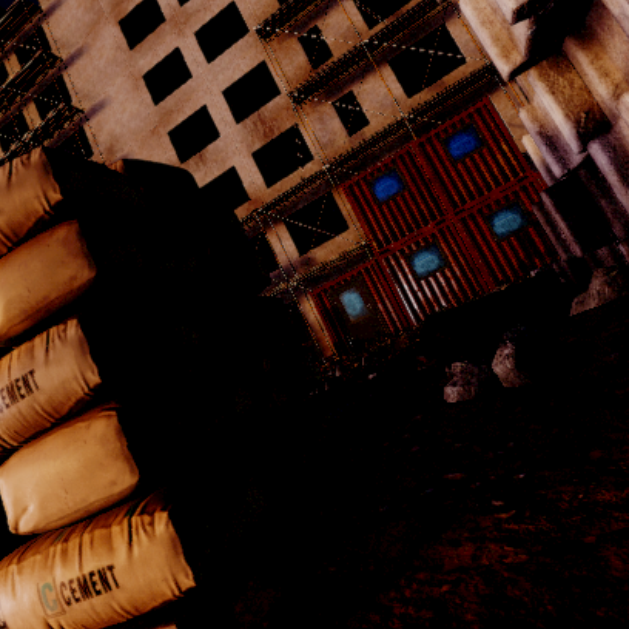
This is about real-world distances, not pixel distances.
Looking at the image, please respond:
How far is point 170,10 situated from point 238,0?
4.42 metres

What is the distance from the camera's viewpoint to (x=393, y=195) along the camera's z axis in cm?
1536

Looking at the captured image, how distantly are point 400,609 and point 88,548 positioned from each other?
60cm

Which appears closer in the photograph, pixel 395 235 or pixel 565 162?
pixel 565 162

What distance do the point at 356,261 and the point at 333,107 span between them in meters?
7.77

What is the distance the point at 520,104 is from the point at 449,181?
9494 mm

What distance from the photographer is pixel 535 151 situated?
2.94 metres

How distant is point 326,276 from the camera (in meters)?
24.5

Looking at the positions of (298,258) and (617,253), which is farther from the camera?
(298,258)

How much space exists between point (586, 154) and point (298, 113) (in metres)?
22.4

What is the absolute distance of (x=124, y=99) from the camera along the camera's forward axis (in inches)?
1095

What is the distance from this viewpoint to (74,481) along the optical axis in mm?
911

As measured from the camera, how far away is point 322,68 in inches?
871

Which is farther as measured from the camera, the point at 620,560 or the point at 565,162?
the point at 565,162

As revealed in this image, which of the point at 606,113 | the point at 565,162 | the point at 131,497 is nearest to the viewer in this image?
the point at 131,497

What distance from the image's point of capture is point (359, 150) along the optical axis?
22.6m

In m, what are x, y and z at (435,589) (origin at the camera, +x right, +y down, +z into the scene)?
(0.21, 0.49, 0.95)

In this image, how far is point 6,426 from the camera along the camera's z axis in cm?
102

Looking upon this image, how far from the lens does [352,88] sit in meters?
23.5

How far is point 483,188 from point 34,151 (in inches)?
589

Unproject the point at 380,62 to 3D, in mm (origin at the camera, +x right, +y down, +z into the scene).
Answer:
(3064, -12026, 22989)

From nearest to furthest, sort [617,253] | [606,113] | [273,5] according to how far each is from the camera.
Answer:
[606,113] → [617,253] → [273,5]

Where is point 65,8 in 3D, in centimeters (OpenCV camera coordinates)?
(-1593, -1963, 2887)
